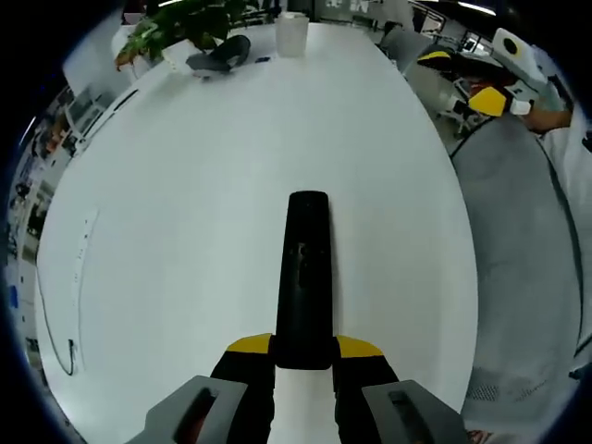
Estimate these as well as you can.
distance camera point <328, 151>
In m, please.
0.22 m
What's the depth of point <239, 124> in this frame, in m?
0.24 m
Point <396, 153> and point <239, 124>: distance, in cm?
23 cm
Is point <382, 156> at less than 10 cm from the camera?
no
